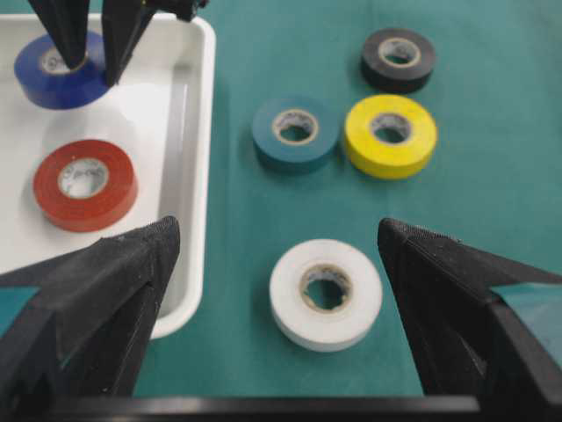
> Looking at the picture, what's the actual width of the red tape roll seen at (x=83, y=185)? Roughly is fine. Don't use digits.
seventy-four millimetres
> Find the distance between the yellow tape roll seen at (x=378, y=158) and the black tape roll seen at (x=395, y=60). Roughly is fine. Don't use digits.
one hundred thirty-one millimetres
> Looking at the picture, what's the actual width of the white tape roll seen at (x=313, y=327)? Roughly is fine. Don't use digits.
seventy-six millimetres
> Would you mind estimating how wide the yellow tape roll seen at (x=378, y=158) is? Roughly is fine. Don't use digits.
seventy-five millimetres
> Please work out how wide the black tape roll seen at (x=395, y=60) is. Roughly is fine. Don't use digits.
sixty-four millimetres
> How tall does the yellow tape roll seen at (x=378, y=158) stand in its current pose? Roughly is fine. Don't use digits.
twenty-one millimetres
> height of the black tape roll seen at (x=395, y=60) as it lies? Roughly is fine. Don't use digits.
twenty-one millimetres
